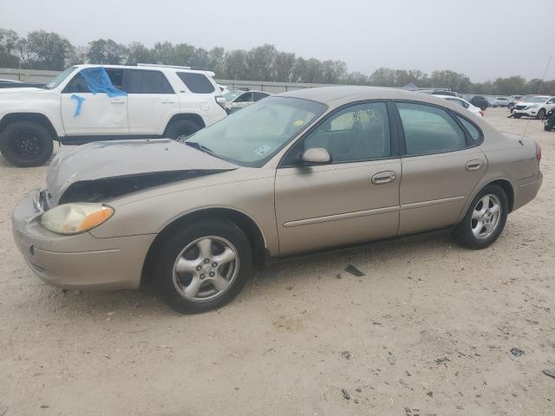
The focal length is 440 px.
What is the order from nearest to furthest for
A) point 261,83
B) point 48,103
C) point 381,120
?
point 381,120 → point 48,103 → point 261,83

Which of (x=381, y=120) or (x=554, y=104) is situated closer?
(x=381, y=120)

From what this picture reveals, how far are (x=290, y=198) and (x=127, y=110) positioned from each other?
6.26 metres

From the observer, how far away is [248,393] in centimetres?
238

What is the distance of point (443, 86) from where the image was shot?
7512cm

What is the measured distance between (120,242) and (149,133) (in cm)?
640

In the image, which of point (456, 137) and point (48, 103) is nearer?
point (456, 137)

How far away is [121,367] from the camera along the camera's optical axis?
255cm

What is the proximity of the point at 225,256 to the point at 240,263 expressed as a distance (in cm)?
14

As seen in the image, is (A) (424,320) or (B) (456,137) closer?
(A) (424,320)

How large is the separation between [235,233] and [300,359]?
3.14 ft

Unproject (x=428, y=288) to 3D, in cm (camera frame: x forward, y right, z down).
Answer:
(367, 127, 68)

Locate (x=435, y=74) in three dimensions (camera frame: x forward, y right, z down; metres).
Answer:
(79.88, 28.96, -24.36)

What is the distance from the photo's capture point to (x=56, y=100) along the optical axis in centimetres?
795

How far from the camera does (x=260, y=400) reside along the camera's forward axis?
7.64ft

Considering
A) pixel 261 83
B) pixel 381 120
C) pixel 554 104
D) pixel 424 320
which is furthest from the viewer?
pixel 261 83

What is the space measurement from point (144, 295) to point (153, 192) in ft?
3.12

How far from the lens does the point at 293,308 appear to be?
3.28 metres

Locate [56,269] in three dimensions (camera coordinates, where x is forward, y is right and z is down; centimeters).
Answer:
(269, -136, 38)

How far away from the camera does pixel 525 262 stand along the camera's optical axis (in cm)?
428

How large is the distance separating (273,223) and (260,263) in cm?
36

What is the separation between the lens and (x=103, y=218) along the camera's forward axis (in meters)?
2.68

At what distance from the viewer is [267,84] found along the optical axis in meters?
48.6
